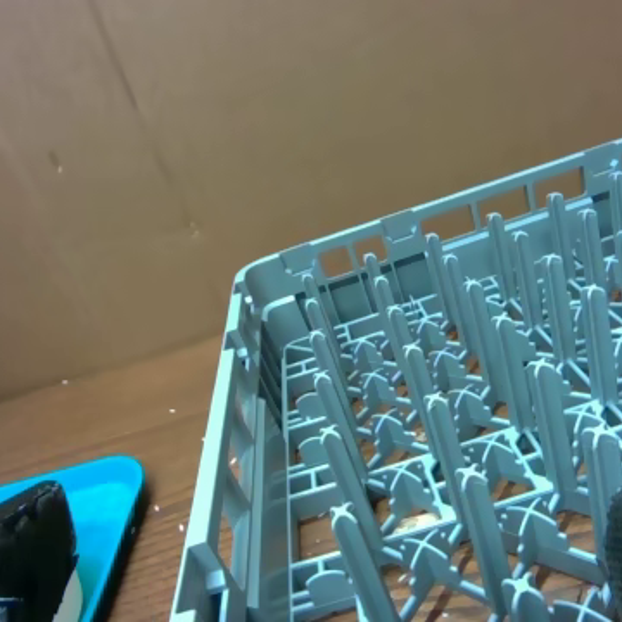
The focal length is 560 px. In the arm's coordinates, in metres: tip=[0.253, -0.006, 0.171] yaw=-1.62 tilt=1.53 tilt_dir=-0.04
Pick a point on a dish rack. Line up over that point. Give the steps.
Dish rack: at (596, 346)
Spot straight below the gripper: below the image
Error right in the image ≈ 0.114 m
Error up in the image ≈ 0.210 m
Image right, in the arm's axes = (cos(yaw), sin(yaw)) = (cos(-1.62), sin(-1.62)) = (-0.049, -0.999)
Image up, in the arm's axes = (-sin(yaw), cos(yaw)) = (0.999, -0.049)
Move = error right × image right + error up × image up = 0.114 × (-0.049, -0.999) + 0.210 × (0.999, -0.049) = (0.204, -0.124) m
Goal = tip + move = (0.253, -0.006) + (0.204, -0.124) = (0.457, -0.130) m
Length of the move = √(0.204² + (-0.124)²) = 0.239 m
Lined up already (within 0.02 m)? 0.239 ≥ 0.02, so no
